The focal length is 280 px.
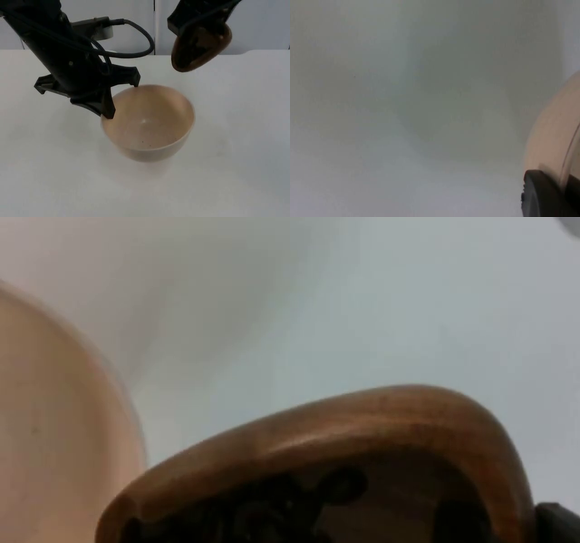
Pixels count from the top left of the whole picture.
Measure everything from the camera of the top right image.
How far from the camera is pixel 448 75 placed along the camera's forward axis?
0.22 meters

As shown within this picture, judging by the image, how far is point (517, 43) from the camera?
0.23 m

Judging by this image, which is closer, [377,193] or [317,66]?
[317,66]

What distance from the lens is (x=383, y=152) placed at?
8.51 inches

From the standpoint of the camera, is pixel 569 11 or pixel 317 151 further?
pixel 569 11

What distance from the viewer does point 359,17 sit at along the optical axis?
20.1 cm

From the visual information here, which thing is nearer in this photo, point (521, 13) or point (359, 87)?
point (359, 87)

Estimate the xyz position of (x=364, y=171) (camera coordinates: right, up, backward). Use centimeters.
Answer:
(-5.5, -4.5, -21.4)

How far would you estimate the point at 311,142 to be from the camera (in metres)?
0.20

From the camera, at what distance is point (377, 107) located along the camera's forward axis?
211mm

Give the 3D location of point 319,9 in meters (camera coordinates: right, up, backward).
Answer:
(-0.081, 0.072, -0.194)

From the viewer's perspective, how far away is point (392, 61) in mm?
210

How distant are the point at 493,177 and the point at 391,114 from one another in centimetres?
10.4

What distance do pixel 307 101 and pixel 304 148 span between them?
0.113 feet

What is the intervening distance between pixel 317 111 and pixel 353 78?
0.113 feet

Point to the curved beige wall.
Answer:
(552, 136)

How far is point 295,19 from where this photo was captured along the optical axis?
191 millimetres

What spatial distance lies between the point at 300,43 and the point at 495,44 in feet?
0.48
